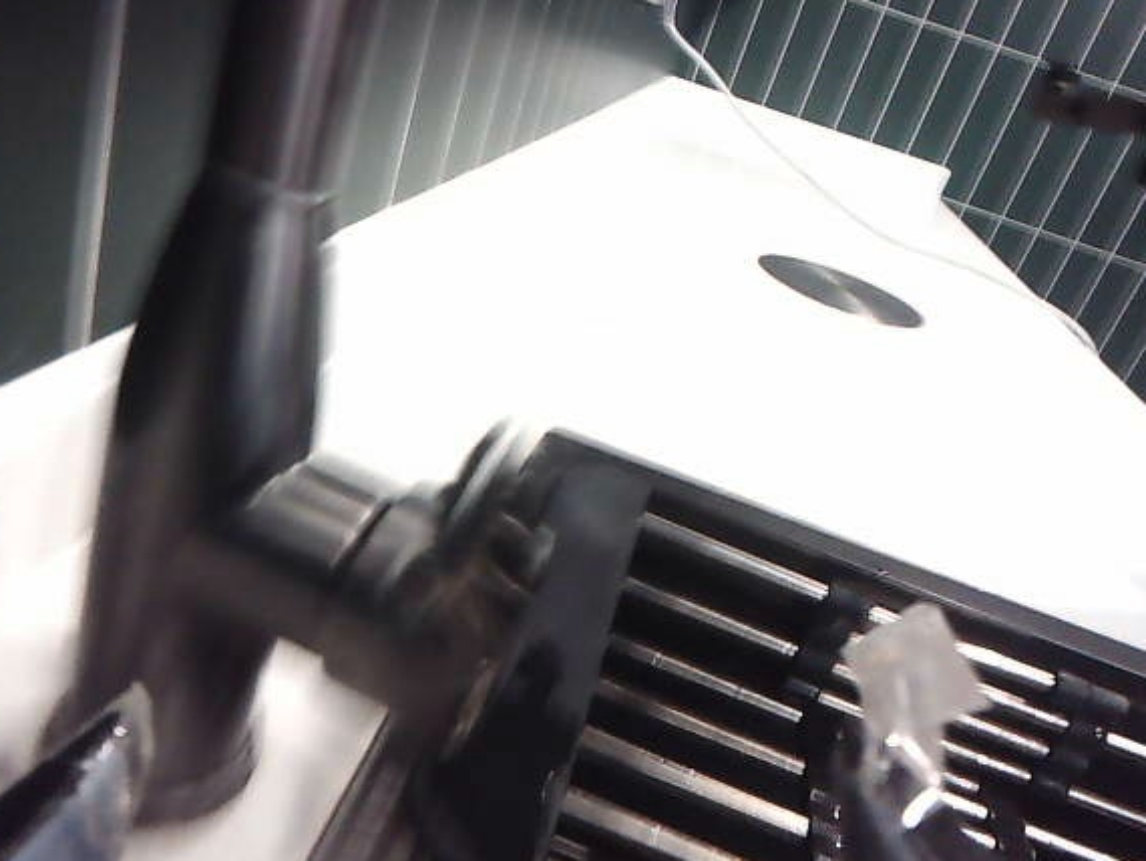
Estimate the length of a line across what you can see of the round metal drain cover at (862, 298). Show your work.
Real size ~ 16.5 cm
Opposite edges: (758, 259), (922, 321)
Apparent size = sqrt((922 - 758)**2 + (321 - 259)**2) = 175 px
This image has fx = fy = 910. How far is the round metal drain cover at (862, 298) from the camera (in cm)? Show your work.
Distance from the camera = focal length * real size / apparent size = 910 * 16.5 / 175 = 85.8 cm
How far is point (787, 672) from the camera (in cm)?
40.0
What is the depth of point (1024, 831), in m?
0.383
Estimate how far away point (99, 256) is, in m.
0.257
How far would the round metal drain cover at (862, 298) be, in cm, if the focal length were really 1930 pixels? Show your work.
Distance from the camera = focal length * real size / apparent size = 1930 * 16.5 / 175 = 182.0 cm
